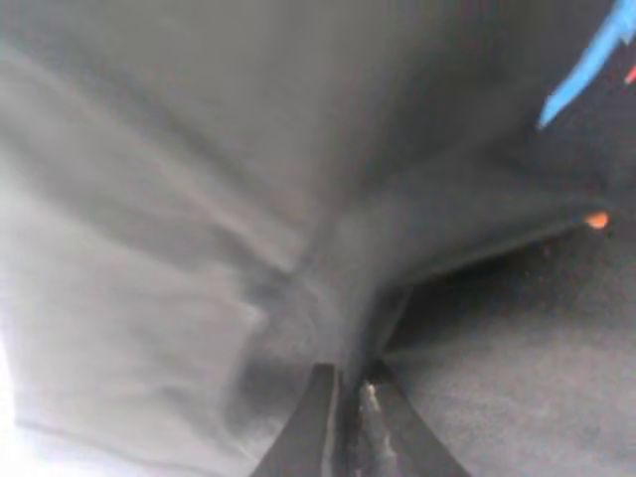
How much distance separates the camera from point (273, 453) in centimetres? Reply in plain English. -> I'd say 8.8 centimeters.
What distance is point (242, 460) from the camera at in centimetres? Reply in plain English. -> Around 22.0 centimeters.
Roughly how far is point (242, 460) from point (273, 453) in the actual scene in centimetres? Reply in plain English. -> It's about 14.2 centimeters.
